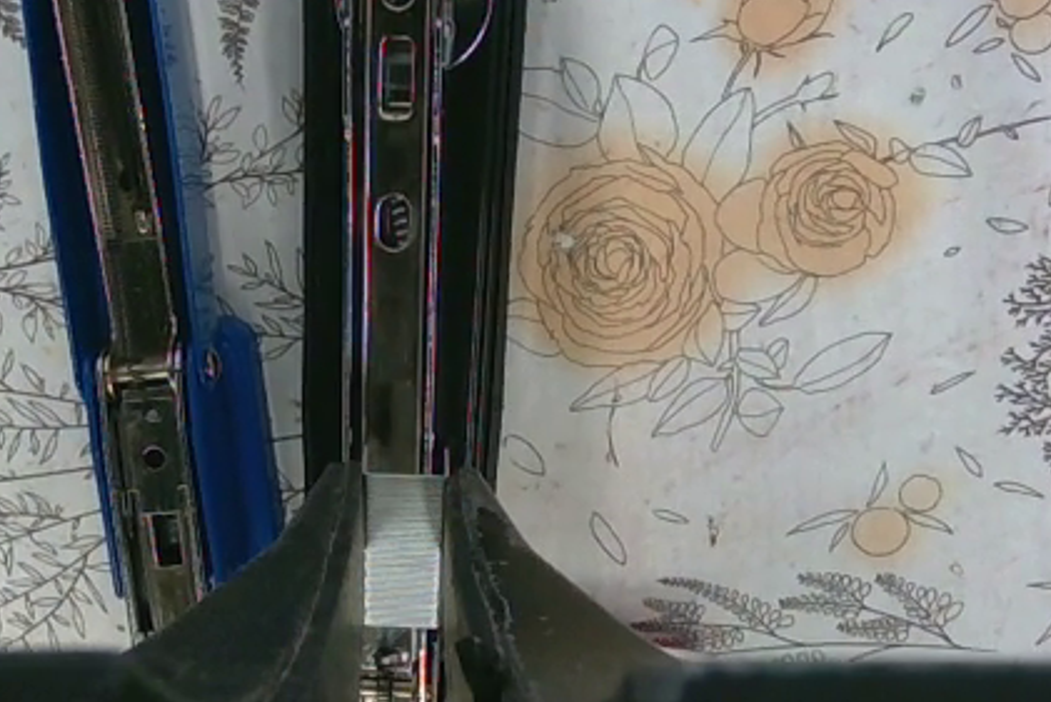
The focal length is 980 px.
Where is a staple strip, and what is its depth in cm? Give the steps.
Position in the image: (405, 563)
Opposite edges: (399, 629), (404, 476)
Span in the image = √((404 - 399)² + (629 - 476)²) = 153 px
Real span ≈ 2.6 cm
Depth = focal length × real span / span in the image = 980 × 2.6 / 153 = 16.7 cm
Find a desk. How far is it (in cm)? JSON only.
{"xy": [852, 63], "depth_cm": 18.4}
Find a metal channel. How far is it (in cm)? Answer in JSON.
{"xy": [398, 303], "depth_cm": 16.0}
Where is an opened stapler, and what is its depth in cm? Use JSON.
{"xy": [323, 213], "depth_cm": 18.2}
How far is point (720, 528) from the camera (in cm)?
20.0
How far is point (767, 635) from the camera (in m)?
0.204
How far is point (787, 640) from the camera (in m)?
0.204
